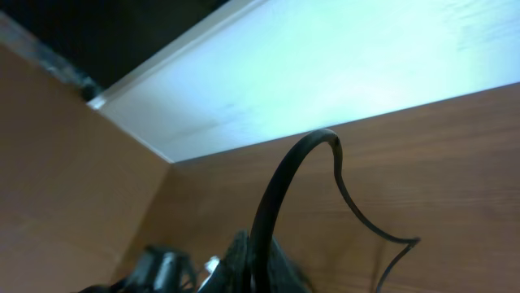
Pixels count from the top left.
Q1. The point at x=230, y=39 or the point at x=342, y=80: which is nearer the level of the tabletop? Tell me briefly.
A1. It's the point at x=342, y=80.

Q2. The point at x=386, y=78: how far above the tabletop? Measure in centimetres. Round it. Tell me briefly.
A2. It's 10 cm up.

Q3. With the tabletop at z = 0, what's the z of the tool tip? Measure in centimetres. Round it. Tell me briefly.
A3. The tips are 42 cm up.

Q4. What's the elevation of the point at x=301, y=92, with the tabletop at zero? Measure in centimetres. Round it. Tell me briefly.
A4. Its height is 13 cm.

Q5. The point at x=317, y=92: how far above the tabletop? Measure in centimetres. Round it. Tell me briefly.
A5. It's 12 cm up.

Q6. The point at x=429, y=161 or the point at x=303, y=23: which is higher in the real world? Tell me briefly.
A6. The point at x=303, y=23 is higher.

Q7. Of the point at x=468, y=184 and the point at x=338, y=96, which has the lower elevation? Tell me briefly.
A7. The point at x=468, y=184 is lower.

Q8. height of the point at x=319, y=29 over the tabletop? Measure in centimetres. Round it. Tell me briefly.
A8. Its height is 26 cm.

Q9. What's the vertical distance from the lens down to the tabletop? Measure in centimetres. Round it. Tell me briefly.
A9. The camera is at 50 cm.

